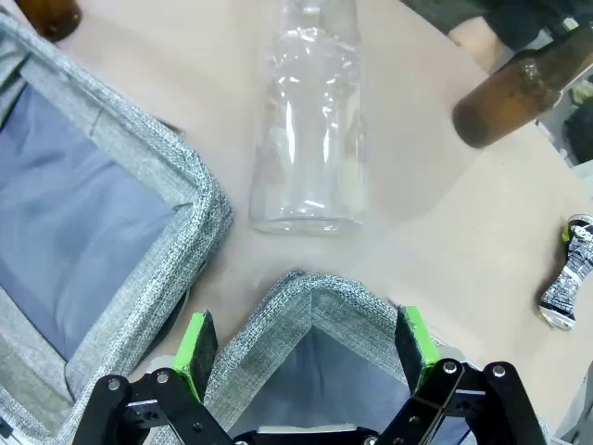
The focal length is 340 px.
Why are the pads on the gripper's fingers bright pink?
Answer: The gripper's fingers have bright green on them, not pink.
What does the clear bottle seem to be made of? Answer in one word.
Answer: Glass
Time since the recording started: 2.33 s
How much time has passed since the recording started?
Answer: 2.33 seconds have passed since the recording started.
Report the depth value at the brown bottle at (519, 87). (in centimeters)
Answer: 21.3 cm.
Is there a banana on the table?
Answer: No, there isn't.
